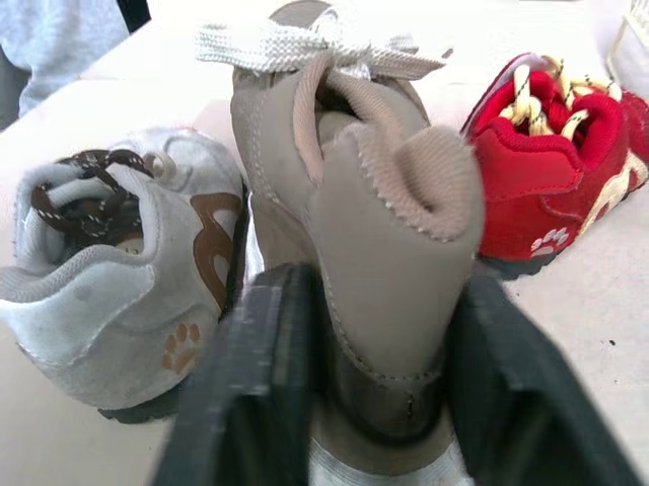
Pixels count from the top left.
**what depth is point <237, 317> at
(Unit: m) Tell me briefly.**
The estimated depth of point <237, 317> from the camera is 0.064 m.

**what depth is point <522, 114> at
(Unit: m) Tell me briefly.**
The estimated depth of point <522, 114> from the camera is 0.168 m.

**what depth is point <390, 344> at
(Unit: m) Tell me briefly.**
The estimated depth of point <390, 344> from the camera is 0.062 m.

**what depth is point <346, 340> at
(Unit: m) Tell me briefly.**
The estimated depth of point <346, 340> from the camera is 0.065 m.

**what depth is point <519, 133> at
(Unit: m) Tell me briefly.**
The estimated depth of point <519, 133> from the camera is 0.171 m.

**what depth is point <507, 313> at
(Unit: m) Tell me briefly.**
The estimated depth of point <507, 313> from the camera is 0.064 m.

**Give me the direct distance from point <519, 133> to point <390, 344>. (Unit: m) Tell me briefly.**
The Euclidean distance from point <519, 133> to point <390, 344> measures 0.144 m.

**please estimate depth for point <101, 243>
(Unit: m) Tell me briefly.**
Relative to the camera, point <101, 243> sits at a depth of 0.134 m.

